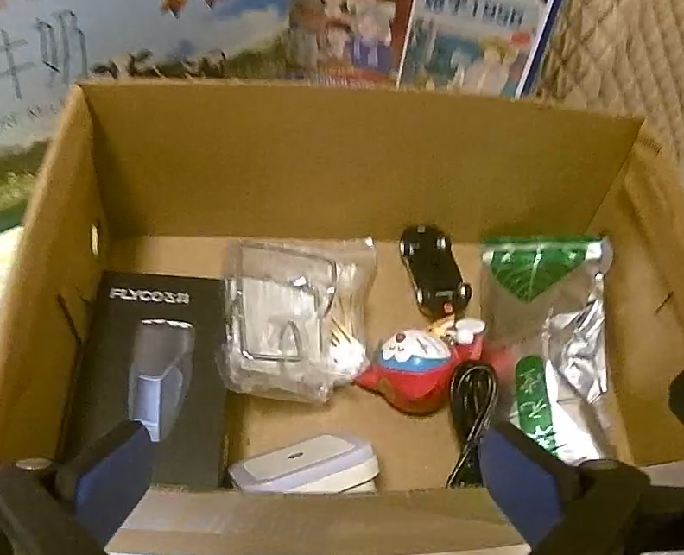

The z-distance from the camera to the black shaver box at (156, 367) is 31.5 cm.
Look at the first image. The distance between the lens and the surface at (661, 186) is 34.0 cm.
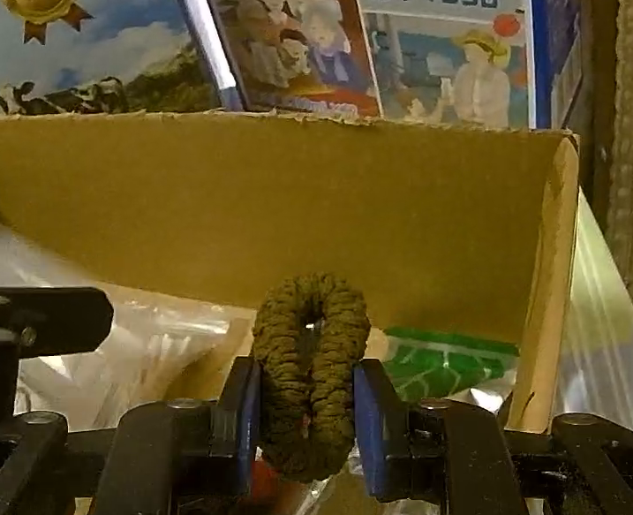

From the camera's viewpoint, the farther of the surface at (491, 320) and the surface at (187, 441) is the surface at (491, 320).
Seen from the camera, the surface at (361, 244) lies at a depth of 27.4 cm.
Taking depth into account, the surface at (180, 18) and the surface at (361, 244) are 18.1 cm apart.
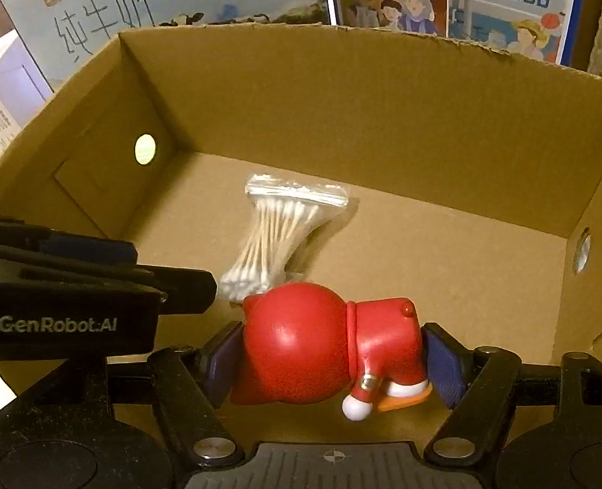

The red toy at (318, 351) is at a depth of 11.9 cm.
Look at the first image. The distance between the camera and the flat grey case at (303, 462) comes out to 30.6 cm.
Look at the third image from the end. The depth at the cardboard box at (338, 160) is 37.2 cm.
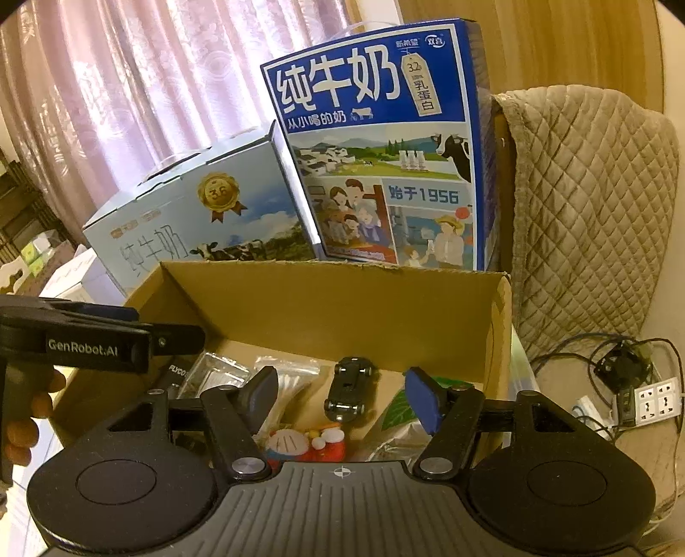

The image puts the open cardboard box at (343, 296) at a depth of 24.1 cm.
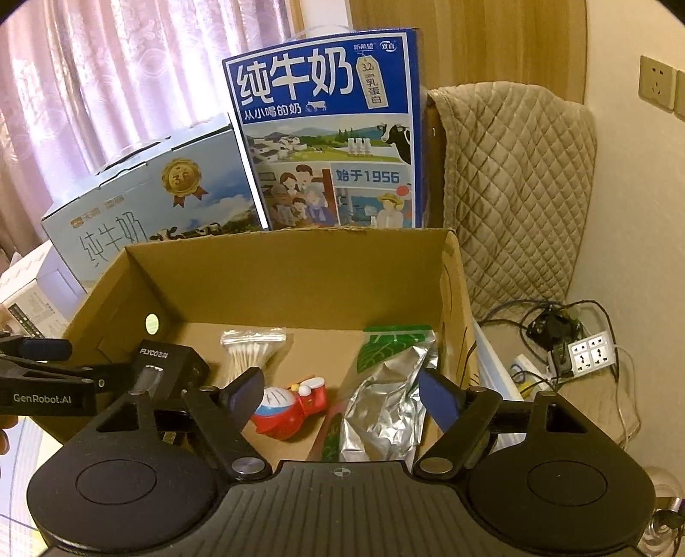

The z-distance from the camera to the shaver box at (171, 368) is 27.8 cm.
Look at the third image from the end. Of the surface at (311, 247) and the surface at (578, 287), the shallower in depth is the surface at (578, 287).
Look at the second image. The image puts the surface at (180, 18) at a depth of 35.4 cm.
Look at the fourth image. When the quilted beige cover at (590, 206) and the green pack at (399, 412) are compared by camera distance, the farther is the quilted beige cover.
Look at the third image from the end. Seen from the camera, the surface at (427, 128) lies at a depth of 21.8 cm.
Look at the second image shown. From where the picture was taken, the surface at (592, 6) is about 40.1 cm away.
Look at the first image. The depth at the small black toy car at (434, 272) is 40.5 cm.
